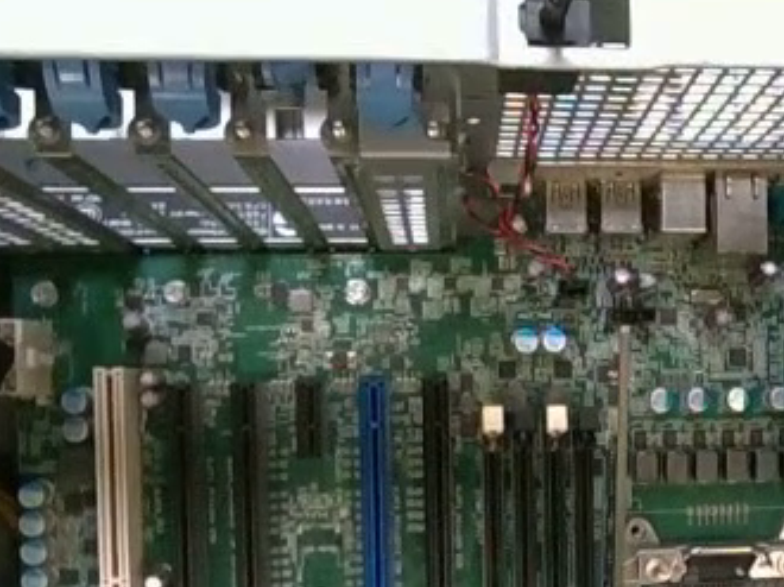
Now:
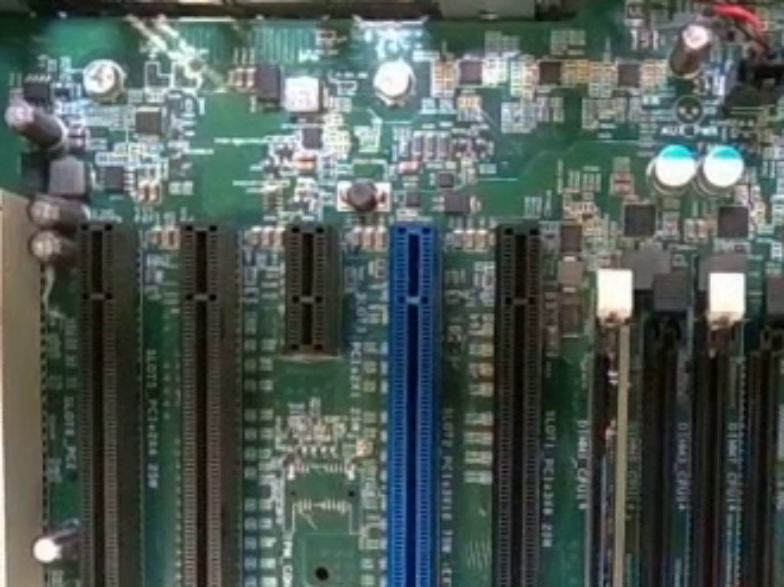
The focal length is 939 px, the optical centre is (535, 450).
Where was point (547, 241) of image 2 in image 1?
[453, 385]
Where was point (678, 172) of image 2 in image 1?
[528, 345]
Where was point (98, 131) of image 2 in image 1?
[172, 324]
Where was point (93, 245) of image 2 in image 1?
[178, 398]
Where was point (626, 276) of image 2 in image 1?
[499, 409]
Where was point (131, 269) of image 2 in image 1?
[198, 409]
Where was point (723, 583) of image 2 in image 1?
[565, 584]
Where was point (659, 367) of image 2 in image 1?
[521, 459]
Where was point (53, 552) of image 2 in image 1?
[158, 585]
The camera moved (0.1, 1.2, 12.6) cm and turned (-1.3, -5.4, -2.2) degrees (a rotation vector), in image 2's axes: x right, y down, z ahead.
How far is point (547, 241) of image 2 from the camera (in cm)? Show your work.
Match in image 1: (453, 385)
Lens distortion: small
Without the rotation = (453, 385) rotated by (1.3, 5.4, 2.2) degrees = (545, 362)
Shift in y = 362 - 241 = 121 px
Pixels from centre = 362 - 450 = -88 px
Depth = (focal length * move down - pixels from centre * move ahead) / shift = (939 * 1.2 - (-88) * 12.6) / 121 = (1126.8 - (-1108.8)) / 121 = 2235.6 / 121 = 18.5 cm
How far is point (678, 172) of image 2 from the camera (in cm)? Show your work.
Match in image 1: (528, 345)
Lens distortion: small
Without the rotation = (528, 345) rotated by (1.3, 5.4, 2.2) degrees = (621, 324)
Shift in y = 324 - 172 = 152 px
Pixels from centre = 324 - 450 = -126 px
Depth = (focal length * move down - pixels from centre * move ahead) / shift = (939 * 1.2 - (-126) * 12.6) / 152 = (1126.8 - (-1587.6)) / 152 = 2714.4 / 152 = 17.9 cm
